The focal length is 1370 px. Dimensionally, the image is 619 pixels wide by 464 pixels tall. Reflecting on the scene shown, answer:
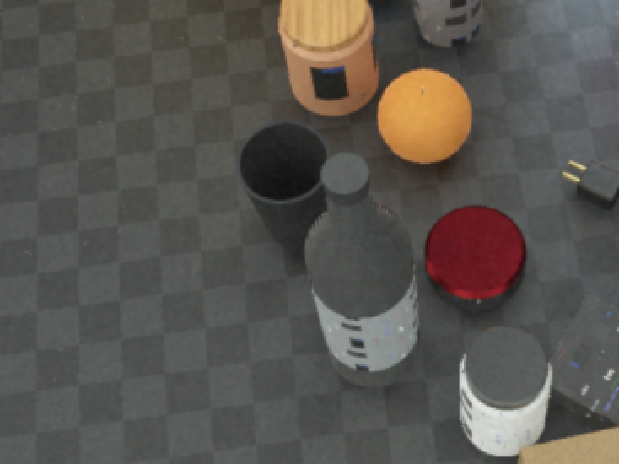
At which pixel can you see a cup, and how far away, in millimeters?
[285, 176], 1170 millimeters

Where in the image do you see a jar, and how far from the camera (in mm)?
(329, 44), 1128 mm

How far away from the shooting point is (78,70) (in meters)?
1.282

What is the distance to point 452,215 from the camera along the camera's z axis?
3.735 ft

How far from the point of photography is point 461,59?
1.244 m

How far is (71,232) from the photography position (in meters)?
1.209

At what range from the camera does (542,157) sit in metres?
1.192

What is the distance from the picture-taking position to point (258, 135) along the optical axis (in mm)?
1110

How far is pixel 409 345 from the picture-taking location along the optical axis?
1.073 metres

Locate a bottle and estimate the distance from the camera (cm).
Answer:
(363, 279), 94.0 cm

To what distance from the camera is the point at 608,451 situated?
102.5cm
